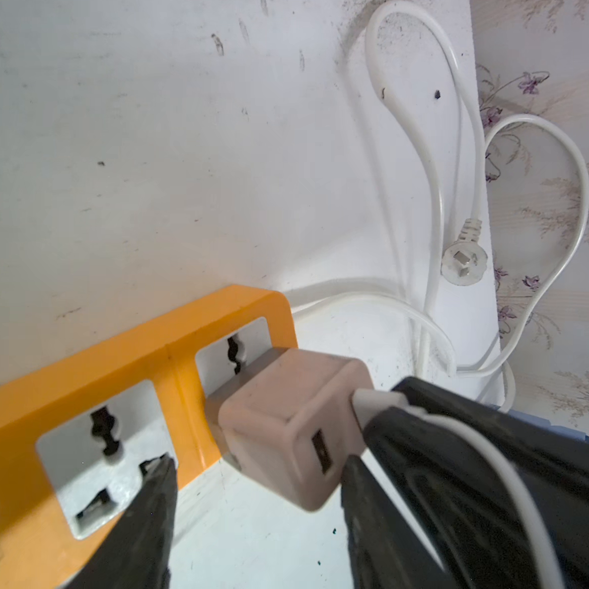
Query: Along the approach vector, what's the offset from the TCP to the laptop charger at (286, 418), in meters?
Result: 0.008
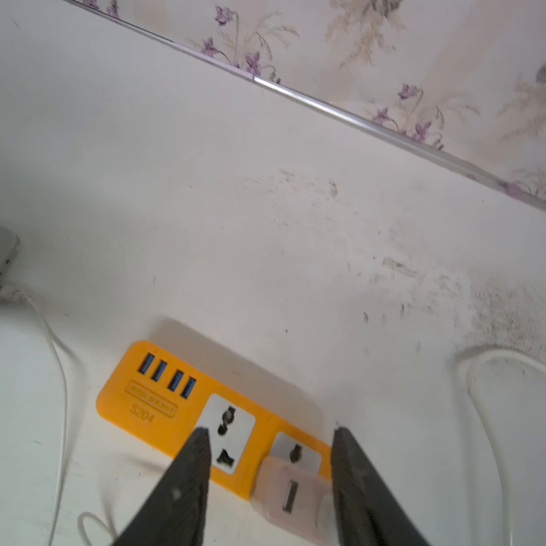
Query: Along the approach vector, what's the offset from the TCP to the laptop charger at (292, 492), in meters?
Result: 0.028
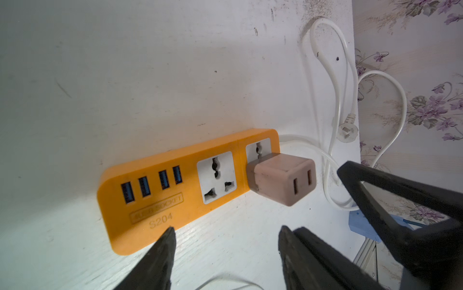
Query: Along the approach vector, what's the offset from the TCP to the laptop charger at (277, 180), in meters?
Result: 0.035
